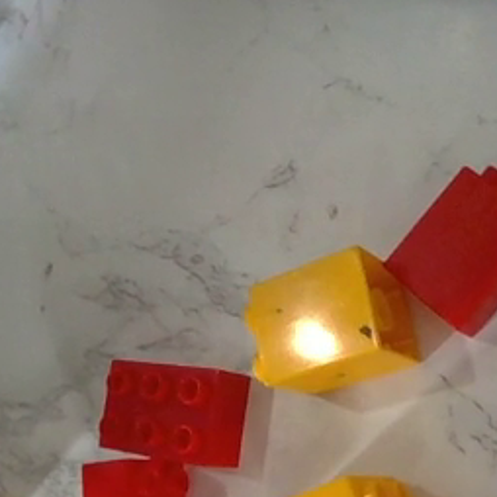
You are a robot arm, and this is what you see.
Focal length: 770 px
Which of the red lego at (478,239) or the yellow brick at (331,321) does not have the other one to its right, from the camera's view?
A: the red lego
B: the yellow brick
A
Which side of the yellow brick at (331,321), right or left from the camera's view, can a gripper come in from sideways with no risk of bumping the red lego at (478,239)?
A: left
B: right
A
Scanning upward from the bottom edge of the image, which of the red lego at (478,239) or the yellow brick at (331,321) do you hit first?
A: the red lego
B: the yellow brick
B
